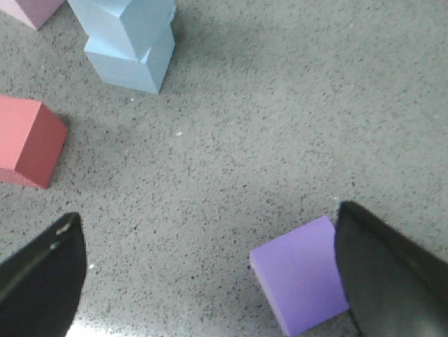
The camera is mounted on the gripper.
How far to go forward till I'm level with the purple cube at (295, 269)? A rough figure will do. Looks like 0.13 m.
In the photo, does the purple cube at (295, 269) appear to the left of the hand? no
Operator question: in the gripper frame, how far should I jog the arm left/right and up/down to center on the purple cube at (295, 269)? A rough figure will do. It's 0.06 m to the right and 0.12 m down in the gripper's frame.
